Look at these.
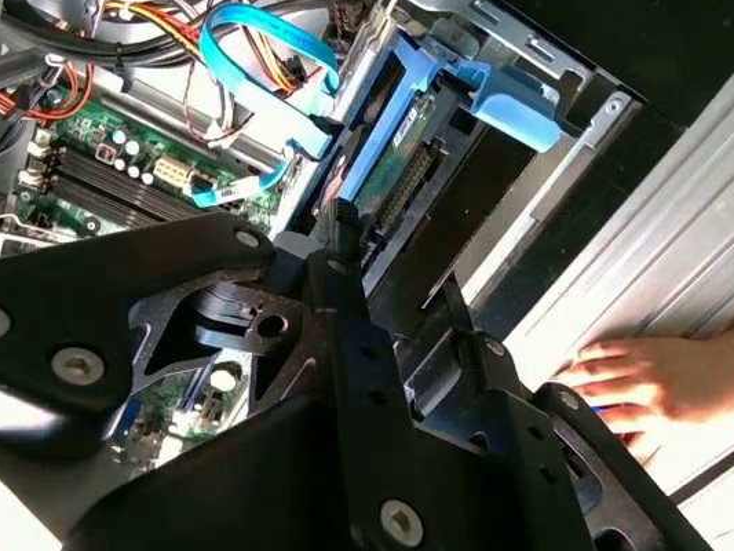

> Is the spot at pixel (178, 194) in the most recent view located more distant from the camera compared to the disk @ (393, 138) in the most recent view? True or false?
true
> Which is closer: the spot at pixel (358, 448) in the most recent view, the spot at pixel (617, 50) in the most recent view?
spot at pixel (358, 448) in the most recent view
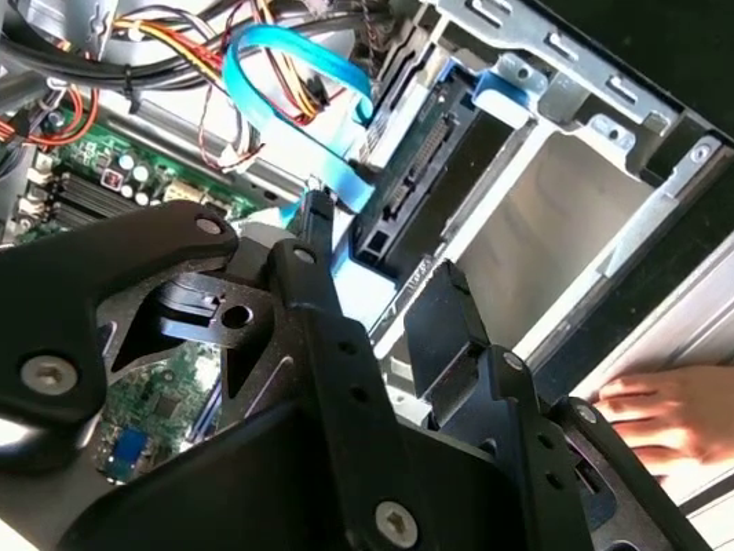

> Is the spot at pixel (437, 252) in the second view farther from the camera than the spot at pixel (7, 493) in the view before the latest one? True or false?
true
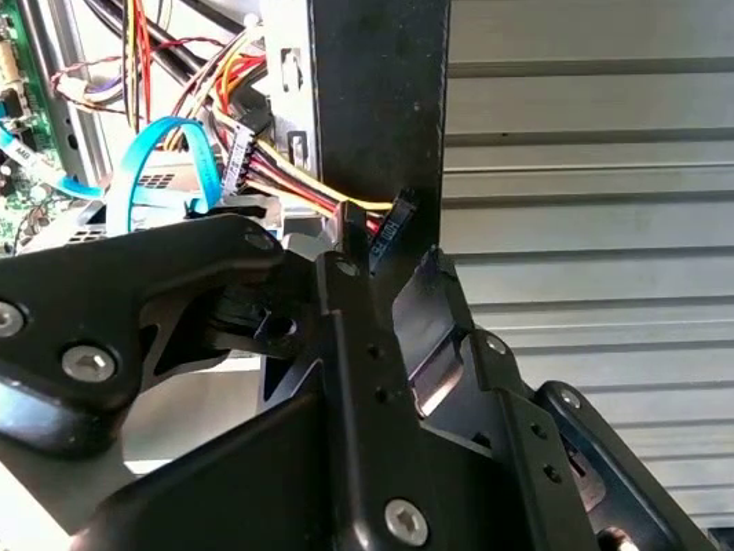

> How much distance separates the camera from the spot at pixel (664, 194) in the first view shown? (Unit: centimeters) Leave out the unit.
39.1
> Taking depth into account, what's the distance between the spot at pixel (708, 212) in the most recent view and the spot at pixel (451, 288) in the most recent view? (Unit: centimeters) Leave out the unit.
30.6
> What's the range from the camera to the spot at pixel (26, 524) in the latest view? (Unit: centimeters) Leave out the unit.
5.9
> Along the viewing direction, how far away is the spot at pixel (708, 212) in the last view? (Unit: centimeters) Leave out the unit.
36.9
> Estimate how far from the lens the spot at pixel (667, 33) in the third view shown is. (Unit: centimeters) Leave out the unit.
31.4
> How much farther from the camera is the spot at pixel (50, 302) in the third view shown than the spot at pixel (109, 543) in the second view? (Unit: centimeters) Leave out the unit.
2.0
